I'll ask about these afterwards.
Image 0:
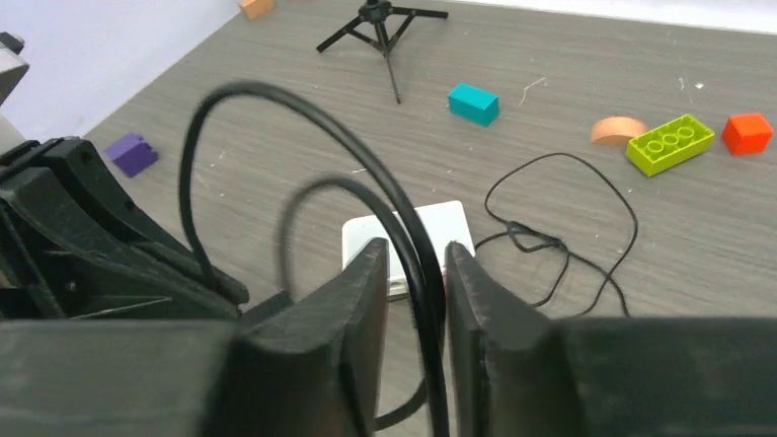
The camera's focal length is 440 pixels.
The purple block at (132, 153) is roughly 4.2 cm across.
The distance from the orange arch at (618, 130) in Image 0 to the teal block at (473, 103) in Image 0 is 14.2 cm.
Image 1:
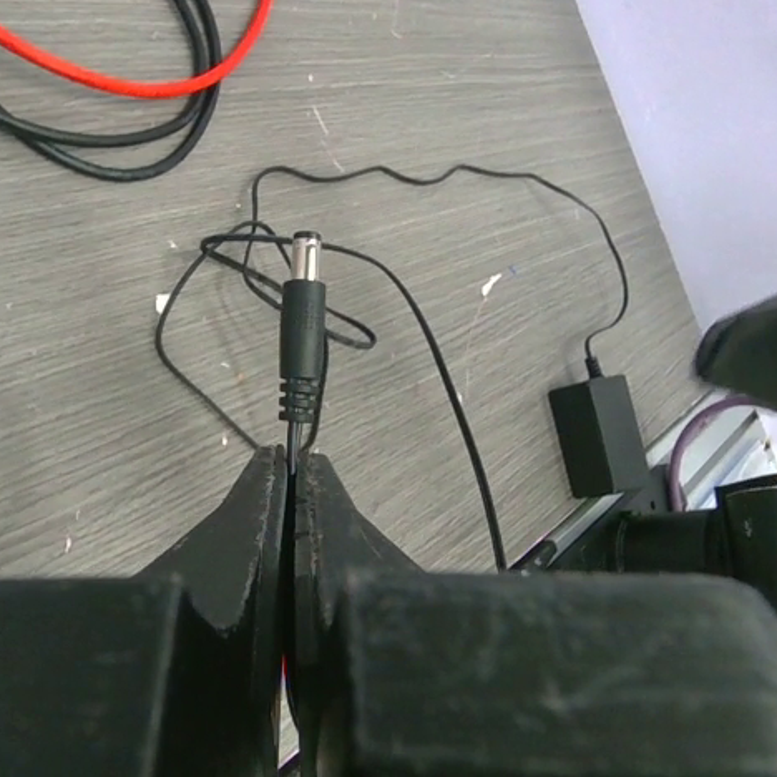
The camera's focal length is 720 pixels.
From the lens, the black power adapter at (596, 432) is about 43.4 cm away.
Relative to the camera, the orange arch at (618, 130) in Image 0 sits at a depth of 40.9 cm.
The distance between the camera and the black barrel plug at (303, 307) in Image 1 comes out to 13.0 cm.
